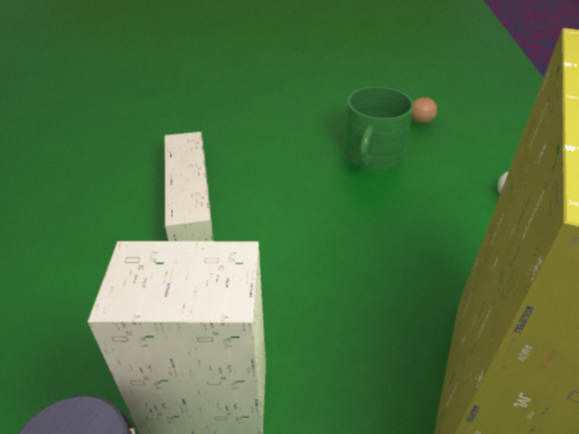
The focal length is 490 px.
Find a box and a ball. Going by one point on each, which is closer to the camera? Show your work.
Box: pixel (185, 334), depth ≈ 30.4 cm
Ball: pixel (423, 110), depth ≈ 74.0 cm
Compare the depths: 30.4 < 74.0
Answer: box
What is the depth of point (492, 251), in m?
0.35
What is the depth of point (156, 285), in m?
0.32
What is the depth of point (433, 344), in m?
0.47
